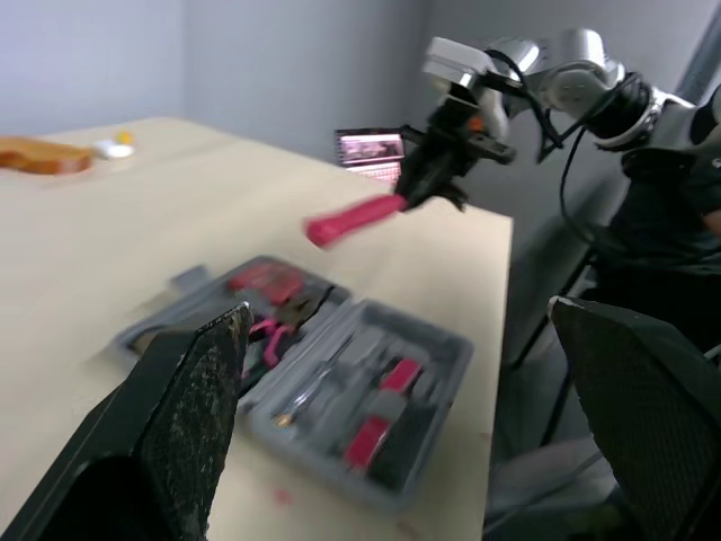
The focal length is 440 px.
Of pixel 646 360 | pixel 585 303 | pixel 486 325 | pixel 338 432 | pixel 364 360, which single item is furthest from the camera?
pixel 486 325

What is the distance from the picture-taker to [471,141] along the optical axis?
0.339 metres

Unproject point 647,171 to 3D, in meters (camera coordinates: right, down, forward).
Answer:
(0.264, -0.096, 0.408)

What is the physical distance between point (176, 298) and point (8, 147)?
0.432 meters

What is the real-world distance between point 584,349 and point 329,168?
0.779 meters

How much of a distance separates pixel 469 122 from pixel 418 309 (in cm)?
20.3

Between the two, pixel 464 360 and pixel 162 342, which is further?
pixel 464 360

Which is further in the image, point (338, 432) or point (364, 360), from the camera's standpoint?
point (364, 360)

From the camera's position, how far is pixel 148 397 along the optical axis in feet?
0.200

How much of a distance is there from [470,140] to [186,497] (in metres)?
0.324

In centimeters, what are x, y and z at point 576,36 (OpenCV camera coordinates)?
(18.5, -20.8, 38.0)

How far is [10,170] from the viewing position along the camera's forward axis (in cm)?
58.2

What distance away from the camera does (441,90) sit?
322 mm

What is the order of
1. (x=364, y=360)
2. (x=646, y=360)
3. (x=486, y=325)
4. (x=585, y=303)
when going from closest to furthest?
1. (x=646, y=360)
2. (x=585, y=303)
3. (x=364, y=360)
4. (x=486, y=325)

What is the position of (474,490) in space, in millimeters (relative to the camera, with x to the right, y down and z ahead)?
(72, 142, 287)

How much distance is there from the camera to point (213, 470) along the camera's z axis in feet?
0.249

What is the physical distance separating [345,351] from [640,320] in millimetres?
297

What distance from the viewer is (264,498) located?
0.816 ft

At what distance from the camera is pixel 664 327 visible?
7.5cm

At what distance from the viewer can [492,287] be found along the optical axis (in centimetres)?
54.3

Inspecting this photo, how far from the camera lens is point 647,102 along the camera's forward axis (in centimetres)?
38.5

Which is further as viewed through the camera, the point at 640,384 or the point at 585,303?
the point at 585,303

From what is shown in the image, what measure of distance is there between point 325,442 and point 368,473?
3.7cm
